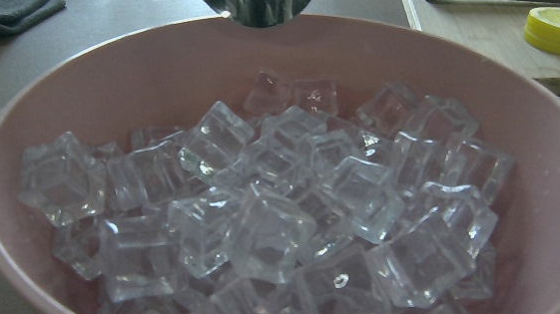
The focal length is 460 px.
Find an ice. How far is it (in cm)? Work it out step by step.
Position in the image: (62, 176)
Edge pixels: (18, 195), (103, 166)
Size in the image = √((103 - 18)² + (195 - 166)²) = 90 px
Real size ≈ 3.3 cm
Distance = focal length × real size / size in the image = 460 × 3.3 / 90 = 16.9 cm
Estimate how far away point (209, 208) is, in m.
0.169
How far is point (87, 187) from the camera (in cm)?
17.7
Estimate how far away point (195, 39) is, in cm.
23.3
